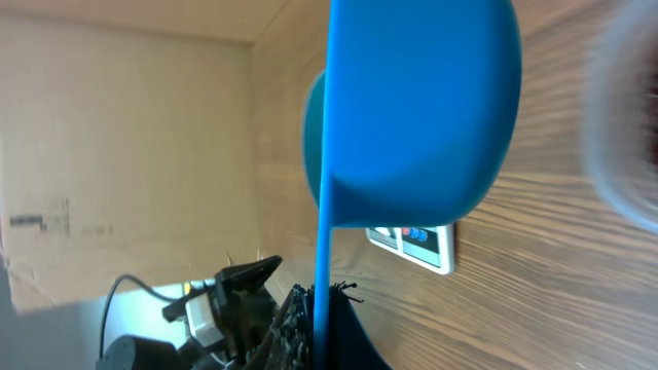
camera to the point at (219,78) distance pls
40.9 inches
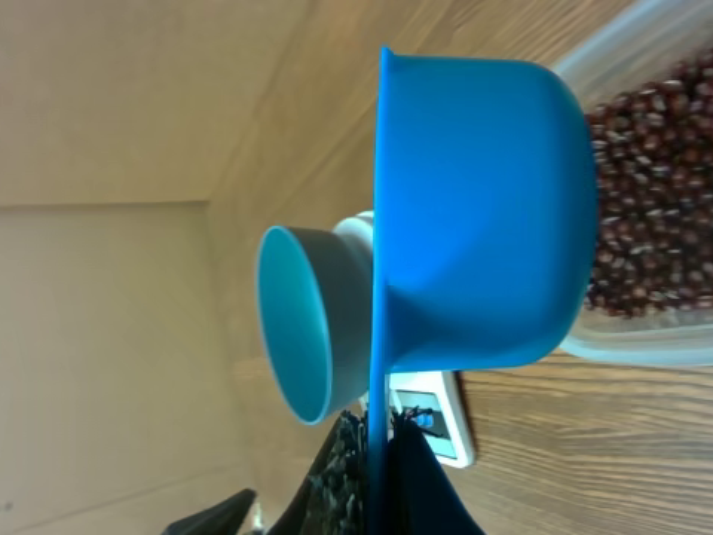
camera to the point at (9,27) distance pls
20.3 inches
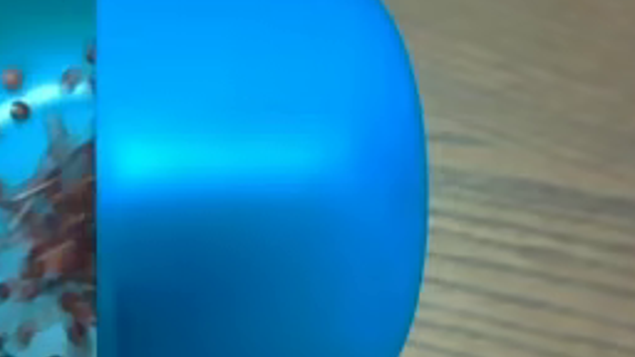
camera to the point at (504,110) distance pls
13.1 inches
